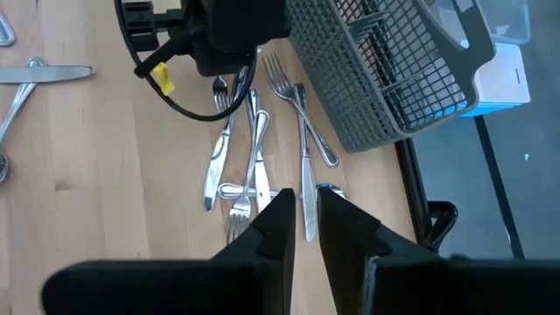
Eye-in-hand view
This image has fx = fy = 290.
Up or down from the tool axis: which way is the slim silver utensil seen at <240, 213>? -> down
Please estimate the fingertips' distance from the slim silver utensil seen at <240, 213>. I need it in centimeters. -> 28.1 cm
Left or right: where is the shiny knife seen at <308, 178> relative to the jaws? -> right
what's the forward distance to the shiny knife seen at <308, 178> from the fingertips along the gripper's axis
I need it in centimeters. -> 27.5 cm
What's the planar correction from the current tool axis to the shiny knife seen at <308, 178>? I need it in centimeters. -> 3.0 cm to the right, 11.9 cm down
